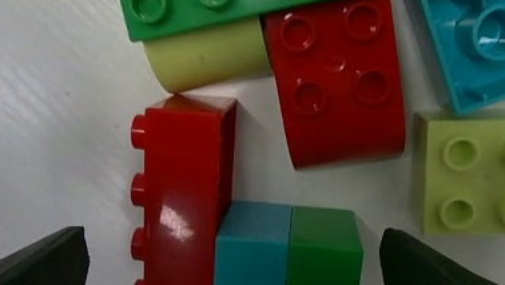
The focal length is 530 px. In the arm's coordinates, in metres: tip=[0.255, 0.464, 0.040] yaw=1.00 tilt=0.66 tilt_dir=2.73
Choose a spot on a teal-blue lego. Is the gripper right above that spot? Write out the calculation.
Teal-blue lego: pixel (254, 237)
Going straight down, the gripper lands at: (231, 241)
Error right in the picture: about 0.008 m
Error up in the picture: about 0.005 m
Picture right, in the arm's axes = (cos(yaw), sin(yaw)) = (cos(1.00), sin(1.00)) = (0.540, 0.841)
Picture up, in the arm's axes = (-sin(yaw), cos(yaw)) = (-0.841, 0.540)
Move = error right * picture right + error up * picture up = 0.008 * (0.540, 0.841) + 0.005 * (-0.841, 0.540) = (0.000, 0.009) m
New position = tip + move = (0.255, 0.464) + (0.000, 0.009) = (0.255, 0.473) m
Length of the move = sqrt(0.000^2 + 0.009^2) = 0.009 m
Lined up (within 0.02 m)? 0.009 < 0.02, so yes
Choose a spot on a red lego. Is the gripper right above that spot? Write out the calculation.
Red lego: pixel (334, 51)
Going straight down, the gripper lands at: (231, 241)
Error right in the picture: about 0.027 m
Error up in the picture: about 0.052 m
Picture right, in the arm's axes = (cos(yaw), sin(yaw)) = (cos(1.00), sin(1.00)) = (0.540, 0.841)
Picture up, in the arm's axes = (-sin(yaw), cos(yaw)) = (-0.841, 0.540)
Move = error right * picture right + error up * picture up = 0.027 * (0.540, 0.841) + 0.052 * (-0.841, 0.540) = (-0.029, 0.051) m
New position = tip + move = (0.255, 0.464) + (-0.029, 0.051) = (0.226, 0.515) m
Length of the move = sqrt((-0.029)^2 + 0.051^2) = 0.059 m
Lined up (within 0.02 m)? 0.059 >= 0.02, so no
